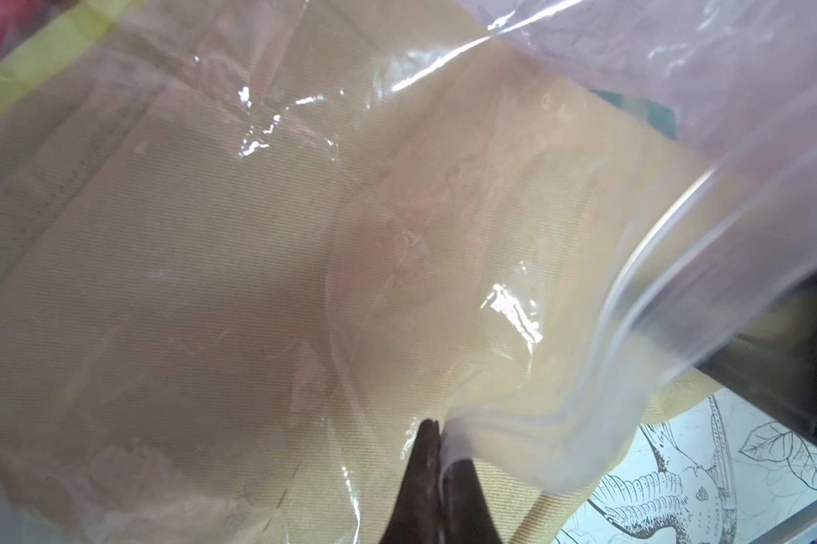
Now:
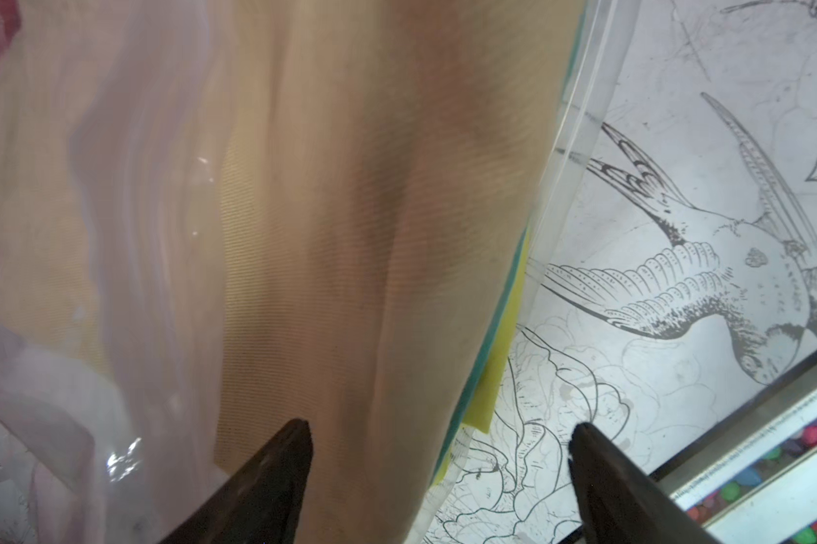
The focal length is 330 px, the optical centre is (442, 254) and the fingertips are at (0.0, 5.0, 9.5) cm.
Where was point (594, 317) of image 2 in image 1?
[595, 510]
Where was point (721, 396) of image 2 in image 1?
out of view
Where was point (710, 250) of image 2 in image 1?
[679, 481]
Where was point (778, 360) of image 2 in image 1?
out of view
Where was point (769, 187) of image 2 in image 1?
[720, 449]
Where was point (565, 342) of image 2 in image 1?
[571, 526]
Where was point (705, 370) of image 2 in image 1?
out of view
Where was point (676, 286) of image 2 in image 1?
[653, 501]
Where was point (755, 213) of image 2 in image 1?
[708, 464]
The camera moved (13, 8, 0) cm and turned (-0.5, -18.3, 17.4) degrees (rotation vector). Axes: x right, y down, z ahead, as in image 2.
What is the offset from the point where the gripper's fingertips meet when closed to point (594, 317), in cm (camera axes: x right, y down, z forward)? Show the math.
Same point in image 1: (595, 510)
Lens distortion: small
Without the rotation = (595, 510) rotated by (0.5, 18.3, -17.4) degrees = (849, 488)
Disparity in x = 849 − 594 = 255 px
Pixels from centre = 849 − 442 = 407 px
Depth = (focal length × move right − pixels from centre × move ahead) / disparity = (330 × 13 − 407 × 0) / 255 = (4290 − 0) / 255 = 4290 / 255 = 16.8 cm
Right of the camera ≈ 7.7 cm
Down from the camera ≈ 3.0 cm
Offset = (right, down, depth) − fingertips = (7.7, 3.0, 16.8) − (0.0, 5.0, 9.5) = (7.7, -2.0, 7.3) cm
Would the fingertips close on that exact spot? no
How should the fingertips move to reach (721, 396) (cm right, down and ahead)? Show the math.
Same point in image 1: out of view, so can't triangulate
Depth ≈ 15.7 cm
Right of the camera ≈ 13.3 cm
Down from the camera ≈ 6.3 cm
Offset = (right, down, depth) − fingertips = (13.3, 6.3, 15.7) − (0.0, 5.0, 9.5) = (13.3, 1.3, 6.2) cm
Would the fingertips close on that exact spot? no
